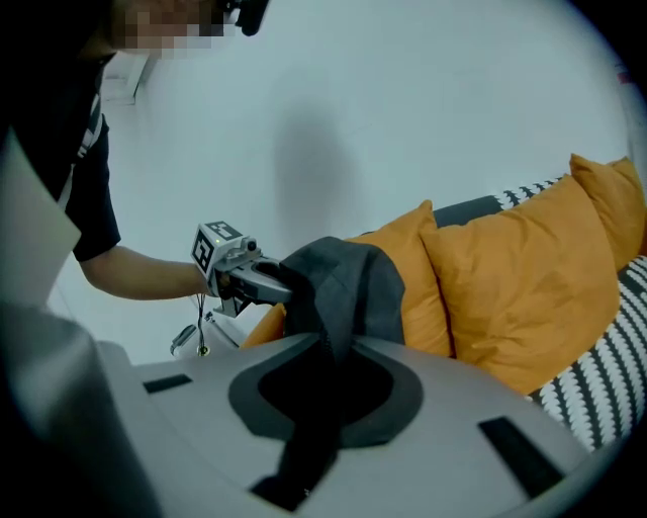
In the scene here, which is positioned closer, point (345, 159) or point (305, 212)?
point (345, 159)

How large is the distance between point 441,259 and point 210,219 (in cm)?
96.1

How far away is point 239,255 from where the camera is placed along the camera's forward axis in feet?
0.768

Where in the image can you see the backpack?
(348, 279)

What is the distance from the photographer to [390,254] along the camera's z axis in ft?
1.001

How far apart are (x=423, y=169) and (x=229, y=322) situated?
1230 mm

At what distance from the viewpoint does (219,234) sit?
0.718 ft

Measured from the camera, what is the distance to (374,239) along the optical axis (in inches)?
13.91

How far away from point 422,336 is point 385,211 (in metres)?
0.345

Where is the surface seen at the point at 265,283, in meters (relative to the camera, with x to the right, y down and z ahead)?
(-0.087, 0.035, 0.202)

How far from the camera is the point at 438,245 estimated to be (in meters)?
0.248

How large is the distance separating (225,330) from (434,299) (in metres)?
1.087

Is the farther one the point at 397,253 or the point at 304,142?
the point at 304,142

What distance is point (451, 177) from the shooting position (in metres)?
0.329

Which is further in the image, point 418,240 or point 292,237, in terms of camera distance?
point 292,237

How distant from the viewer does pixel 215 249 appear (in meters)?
0.200

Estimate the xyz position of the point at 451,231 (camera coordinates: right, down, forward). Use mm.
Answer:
(237, -52, 245)

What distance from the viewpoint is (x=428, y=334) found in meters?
0.268
